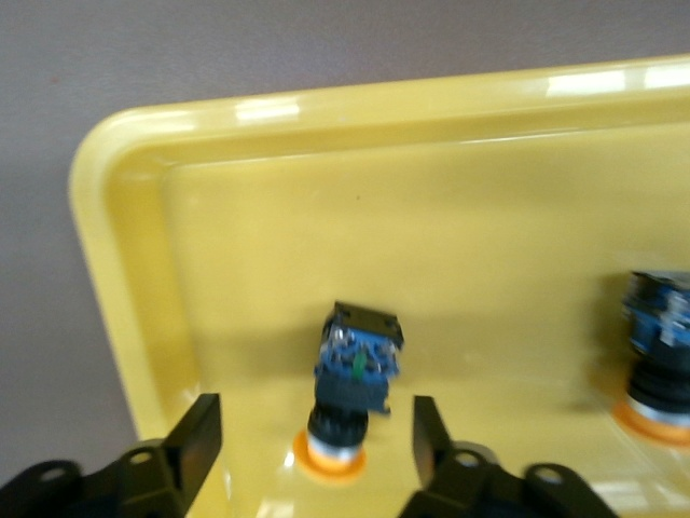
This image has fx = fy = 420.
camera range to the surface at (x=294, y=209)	20.0 cm
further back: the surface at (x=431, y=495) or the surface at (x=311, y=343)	the surface at (x=311, y=343)
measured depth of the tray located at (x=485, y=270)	20.7 cm
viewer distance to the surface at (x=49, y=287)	21.4 cm
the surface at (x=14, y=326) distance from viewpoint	22.1 cm
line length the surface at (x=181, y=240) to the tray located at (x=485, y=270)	15.1 cm
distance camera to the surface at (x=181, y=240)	20.5 cm
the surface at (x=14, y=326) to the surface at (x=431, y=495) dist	23.7 cm
